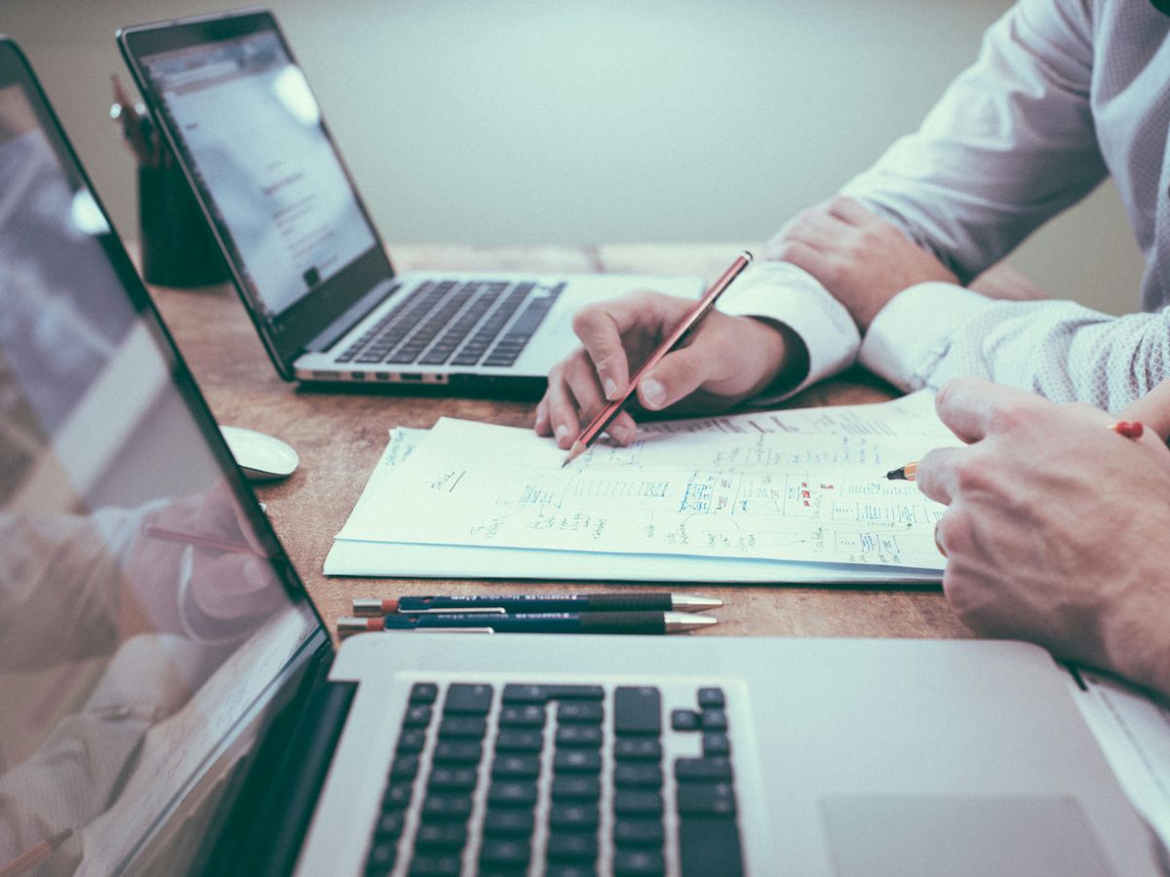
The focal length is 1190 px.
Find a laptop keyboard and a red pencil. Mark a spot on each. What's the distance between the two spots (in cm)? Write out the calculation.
Laptop keyboard: pixel (456, 325), depth ~ 67.0 cm
Red pencil: pixel (656, 356), depth ~ 55.7 cm
Difference across the image ~ 10.9 cm
Depth difference = 67.0 - 55.7 = 11.3 cm
Total distance = sqrt(difference across the image**2 + depth difference**2) = sqrt(10.9**2 + 11.3**2) = 15.7 cm
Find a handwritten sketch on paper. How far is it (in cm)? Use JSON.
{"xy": [661, 495], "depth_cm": 50.1}
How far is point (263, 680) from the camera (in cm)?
40.3
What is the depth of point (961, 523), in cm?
43.8
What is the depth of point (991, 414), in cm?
45.5
